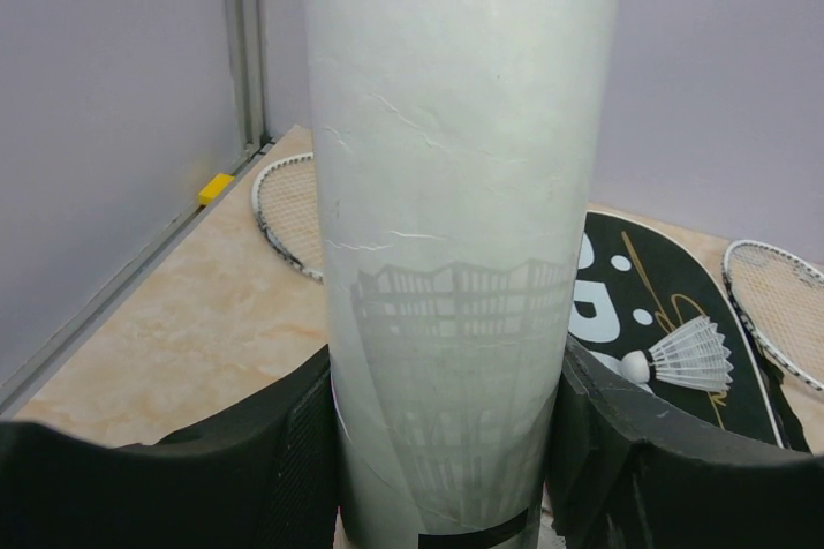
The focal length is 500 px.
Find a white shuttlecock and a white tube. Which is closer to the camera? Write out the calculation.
White shuttlecock: pixel (683, 362), depth ~ 40.4 cm
White tube: pixel (456, 81), depth ~ 7.4 cm
Depths: 7.4 < 40.4
Answer: white tube
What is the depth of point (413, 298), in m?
0.086
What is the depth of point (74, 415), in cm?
32.2
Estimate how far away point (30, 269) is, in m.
0.382
